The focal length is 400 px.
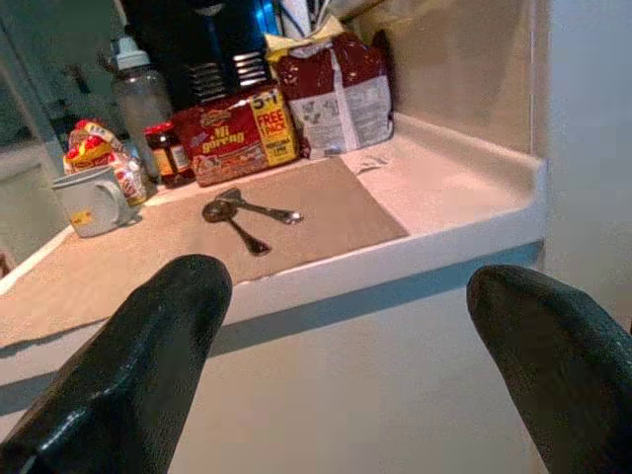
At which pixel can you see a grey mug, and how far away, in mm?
(89, 201), 539 mm

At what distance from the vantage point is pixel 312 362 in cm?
38.3

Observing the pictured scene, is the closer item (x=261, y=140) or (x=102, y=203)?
(x=102, y=203)

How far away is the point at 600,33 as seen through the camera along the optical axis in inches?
11.24

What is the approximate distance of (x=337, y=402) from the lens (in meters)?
0.410

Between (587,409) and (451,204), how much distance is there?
331 millimetres

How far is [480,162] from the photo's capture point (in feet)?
1.359

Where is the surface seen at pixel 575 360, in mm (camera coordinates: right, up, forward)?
(43, -21, 66)

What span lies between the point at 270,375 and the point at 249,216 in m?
0.188

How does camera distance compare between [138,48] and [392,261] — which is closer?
[392,261]

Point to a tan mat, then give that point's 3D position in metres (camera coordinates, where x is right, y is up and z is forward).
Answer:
(331, 217), at (0.013, 0.020, 0.418)

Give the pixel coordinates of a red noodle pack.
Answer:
(231, 132)

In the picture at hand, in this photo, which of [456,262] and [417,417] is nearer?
[456,262]

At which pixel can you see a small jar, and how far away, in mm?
(162, 154), 693 mm

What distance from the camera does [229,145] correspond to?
644 millimetres

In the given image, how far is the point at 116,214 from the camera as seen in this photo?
0.560 meters

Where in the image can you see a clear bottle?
[143, 93]

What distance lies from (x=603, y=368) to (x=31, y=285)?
53.6 centimetres

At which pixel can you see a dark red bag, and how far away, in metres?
[337,93], 0.612 metres

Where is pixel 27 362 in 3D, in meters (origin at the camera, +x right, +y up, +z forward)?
(-0.242, -0.105, 0.333)

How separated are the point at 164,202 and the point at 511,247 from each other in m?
0.505

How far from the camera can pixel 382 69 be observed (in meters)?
0.609

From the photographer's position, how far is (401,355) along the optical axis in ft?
1.296
